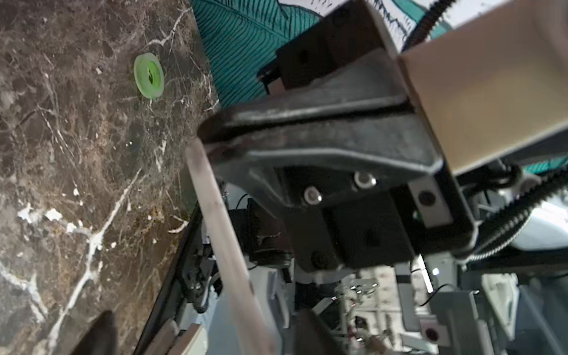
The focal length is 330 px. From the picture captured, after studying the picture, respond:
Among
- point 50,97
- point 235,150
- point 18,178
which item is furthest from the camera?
point 50,97

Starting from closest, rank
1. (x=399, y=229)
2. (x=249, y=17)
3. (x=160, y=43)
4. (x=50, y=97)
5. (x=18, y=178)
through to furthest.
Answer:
(x=399, y=229)
(x=18, y=178)
(x=50, y=97)
(x=160, y=43)
(x=249, y=17)

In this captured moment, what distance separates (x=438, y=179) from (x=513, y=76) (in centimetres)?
4.0

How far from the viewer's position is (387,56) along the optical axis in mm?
132

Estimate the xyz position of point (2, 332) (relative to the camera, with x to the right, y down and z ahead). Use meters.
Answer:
(-0.174, 0.092, 0.185)

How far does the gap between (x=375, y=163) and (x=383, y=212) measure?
46 millimetres

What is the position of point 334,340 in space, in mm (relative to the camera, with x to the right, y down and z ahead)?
(10, 33, 83)

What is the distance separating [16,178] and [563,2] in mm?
277

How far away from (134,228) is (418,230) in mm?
275

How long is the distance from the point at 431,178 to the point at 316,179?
0.143 ft

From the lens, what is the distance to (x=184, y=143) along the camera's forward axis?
0.464m

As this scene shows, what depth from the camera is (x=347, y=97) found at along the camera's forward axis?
11.2 centimetres

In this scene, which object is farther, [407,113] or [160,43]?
[160,43]

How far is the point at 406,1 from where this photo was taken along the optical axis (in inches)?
23.72

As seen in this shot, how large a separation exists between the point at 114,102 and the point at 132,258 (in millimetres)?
150

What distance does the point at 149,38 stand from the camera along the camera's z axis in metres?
0.389

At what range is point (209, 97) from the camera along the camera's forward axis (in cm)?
58.2

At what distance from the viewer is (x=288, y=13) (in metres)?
0.616

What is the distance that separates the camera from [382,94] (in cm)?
12.2

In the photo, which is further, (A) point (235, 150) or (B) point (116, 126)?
(B) point (116, 126)

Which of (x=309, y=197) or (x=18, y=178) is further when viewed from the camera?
(x=18, y=178)

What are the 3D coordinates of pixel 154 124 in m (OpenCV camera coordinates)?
(-0.160, -0.061, 0.388)

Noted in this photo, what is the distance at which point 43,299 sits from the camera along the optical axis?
8.52 inches
